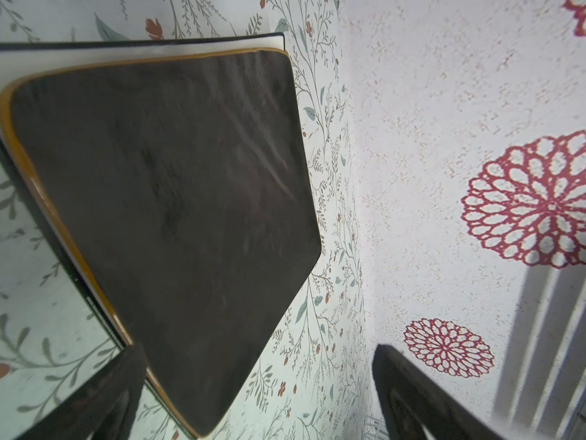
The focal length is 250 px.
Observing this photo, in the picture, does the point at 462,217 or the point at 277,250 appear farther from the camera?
the point at 462,217

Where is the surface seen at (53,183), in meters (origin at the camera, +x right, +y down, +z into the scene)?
(-0.091, -0.013, 0.082)

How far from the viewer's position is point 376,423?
0.907 metres

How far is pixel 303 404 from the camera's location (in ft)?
1.203

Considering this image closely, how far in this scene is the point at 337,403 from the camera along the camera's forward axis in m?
0.502

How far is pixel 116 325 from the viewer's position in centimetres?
10.5

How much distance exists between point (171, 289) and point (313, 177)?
25.1cm

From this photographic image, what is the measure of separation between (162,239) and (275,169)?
0.114 metres

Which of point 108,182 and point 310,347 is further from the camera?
point 310,347

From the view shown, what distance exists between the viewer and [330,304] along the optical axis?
0.431 metres

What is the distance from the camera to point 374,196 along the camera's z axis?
0.540m

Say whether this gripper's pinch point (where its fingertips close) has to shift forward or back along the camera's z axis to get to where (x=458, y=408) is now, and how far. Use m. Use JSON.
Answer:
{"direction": "back", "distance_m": 0.022}

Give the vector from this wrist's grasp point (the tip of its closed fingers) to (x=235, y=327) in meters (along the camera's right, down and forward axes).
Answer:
(-0.029, 0.024, 0.083)

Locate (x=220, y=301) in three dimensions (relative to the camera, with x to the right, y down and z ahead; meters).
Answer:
(-0.051, 0.052, 0.162)

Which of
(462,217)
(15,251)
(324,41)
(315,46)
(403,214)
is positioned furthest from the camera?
(403,214)

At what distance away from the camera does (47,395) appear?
10.7cm

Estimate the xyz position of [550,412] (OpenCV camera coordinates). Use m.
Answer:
(0.521, 0.369, 0.593)

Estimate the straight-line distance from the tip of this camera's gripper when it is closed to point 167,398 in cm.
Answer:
7.9

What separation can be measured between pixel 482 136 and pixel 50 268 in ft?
1.737

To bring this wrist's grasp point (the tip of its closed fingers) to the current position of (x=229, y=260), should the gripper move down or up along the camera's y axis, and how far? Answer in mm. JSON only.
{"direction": "up", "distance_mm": 24}

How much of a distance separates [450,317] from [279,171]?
1.896ft

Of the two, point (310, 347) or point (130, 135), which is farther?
point (310, 347)

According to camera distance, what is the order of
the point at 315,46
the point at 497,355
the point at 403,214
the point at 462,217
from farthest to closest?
the point at 497,355, the point at 403,214, the point at 462,217, the point at 315,46

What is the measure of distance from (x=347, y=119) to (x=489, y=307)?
1.480 feet

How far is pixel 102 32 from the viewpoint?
0.381 ft

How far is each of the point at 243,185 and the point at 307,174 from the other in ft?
0.329

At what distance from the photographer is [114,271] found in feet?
0.336
